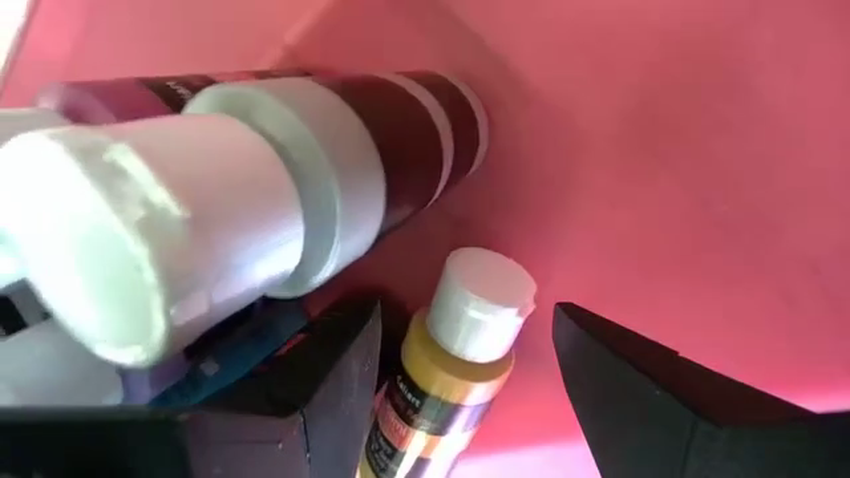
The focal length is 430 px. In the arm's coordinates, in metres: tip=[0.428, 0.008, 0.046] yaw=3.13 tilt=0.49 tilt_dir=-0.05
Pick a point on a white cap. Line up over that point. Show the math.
White cap: pixel (482, 306)
Spot straight below the gripper: (468, 317)
Gap right in the picture ≈ 0.005 m
Gap up in the picture ≈ 0.007 m
Picture right, in the arm's axes = (cos(yaw), sin(yaw)) = (cos(3.13), sin(3.13)) = (-1.000, 0.012)
Picture up, in the arm's axes = (-sin(yaw), cos(yaw)) = (-0.012, -1.000)
Move = gap right × picture right + gap up × picture up = 0.005 × (-1.000, 0.012) + 0.007 × (-0.012, -1.000) = (-0.005, -0.007) m
Target = tip + move = (0.428, 0.008) + (-0.005, -0.007) = (0.423, 0.001) m
Distance to move = √((-0.005)² + (-0.007)²) = 0.009 m
Already lined up (within 0.02 m)? 0.009 < 0.02, so yes
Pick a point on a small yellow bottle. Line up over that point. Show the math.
Small yellow bottle: pixel (446, 384)
Spot straight below the gripper: (468, 317)
Gap right in the picture ≈ -0.003 m
Gap up in the picture ≈ -0.015 m
Picture right, in the arm's axes = (cos(yaw), sin(yaw)) = (cos(3.13), sin(3.13)) = (-1.000, 0.012)
Picture up, in the arm's axes = (-sin(yaw), cos(yaw)) = (-0.012, -1.000)
Move = gap right × picture right + gap up × picture up = -0.003 × (-1.000, 0.012) + (-0.015) × (-0.012, -1.000) = (0.003, 0.015) m
Target = tip + move = (0.428, 0.008) + (0.003, 0.015) = (0.431, 0.023) m
Distance to move = √(0.003² + 0.015²) = 0.015 m
Already lined up (within 0.02 m)? 0.015 < 0.02, so yes
